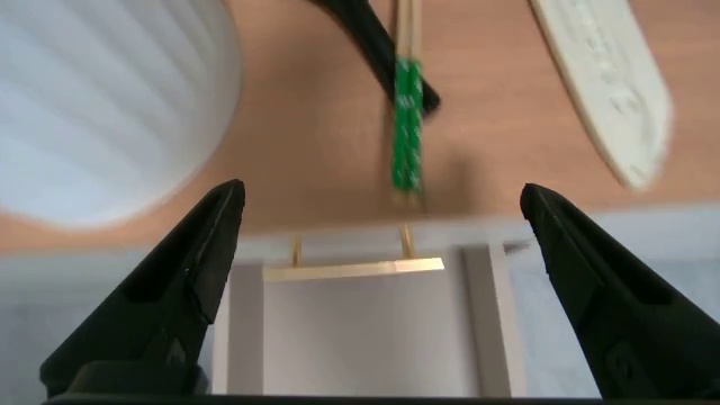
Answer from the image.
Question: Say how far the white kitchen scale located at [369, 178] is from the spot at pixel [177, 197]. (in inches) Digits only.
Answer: Can't see any white kitchen scale.

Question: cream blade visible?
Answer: Yes.

